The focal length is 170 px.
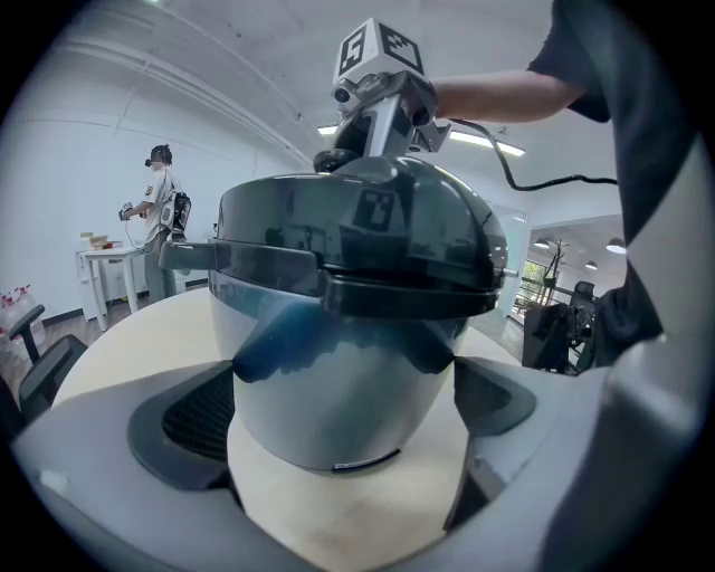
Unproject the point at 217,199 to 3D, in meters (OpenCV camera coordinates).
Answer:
(-2.301, -1.433, 2.212)

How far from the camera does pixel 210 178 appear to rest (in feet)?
6.452

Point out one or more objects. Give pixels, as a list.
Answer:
- long flat black plastic handle (240, 260)

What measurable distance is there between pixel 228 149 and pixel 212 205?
1.061 metres

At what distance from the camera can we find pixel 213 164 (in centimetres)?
192.5

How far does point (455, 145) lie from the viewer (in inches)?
109.11

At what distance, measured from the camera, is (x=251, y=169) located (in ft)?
8.752

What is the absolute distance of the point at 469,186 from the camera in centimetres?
296.2

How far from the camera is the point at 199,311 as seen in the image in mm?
361

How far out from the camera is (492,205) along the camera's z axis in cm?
291.2

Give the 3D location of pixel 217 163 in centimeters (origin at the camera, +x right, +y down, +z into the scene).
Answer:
(-225.8, -200.1, 197.1)

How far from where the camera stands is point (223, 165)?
2.106 metres
